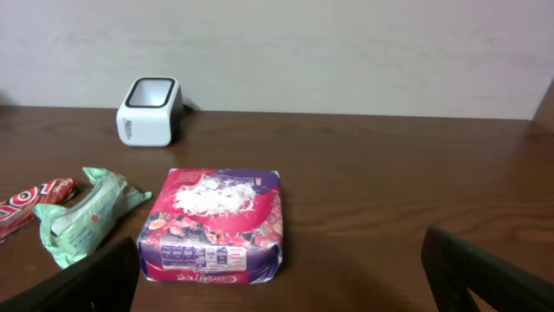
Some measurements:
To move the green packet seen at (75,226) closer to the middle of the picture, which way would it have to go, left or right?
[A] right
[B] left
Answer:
[A] right
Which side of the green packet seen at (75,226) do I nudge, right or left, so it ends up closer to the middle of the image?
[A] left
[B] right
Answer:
[A] left
